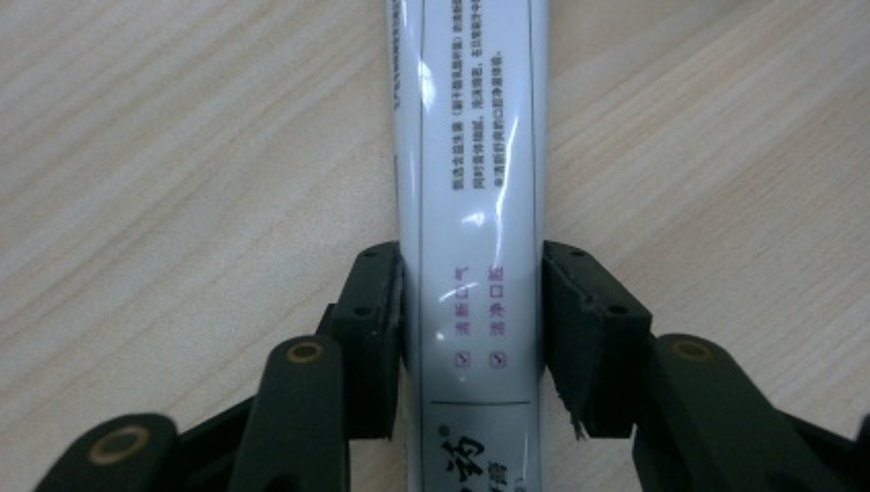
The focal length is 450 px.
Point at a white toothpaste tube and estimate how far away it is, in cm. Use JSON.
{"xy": [499, 76], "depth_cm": 8.0}
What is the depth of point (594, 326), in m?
0.068
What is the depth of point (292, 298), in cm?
11.2
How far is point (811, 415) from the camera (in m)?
0.111
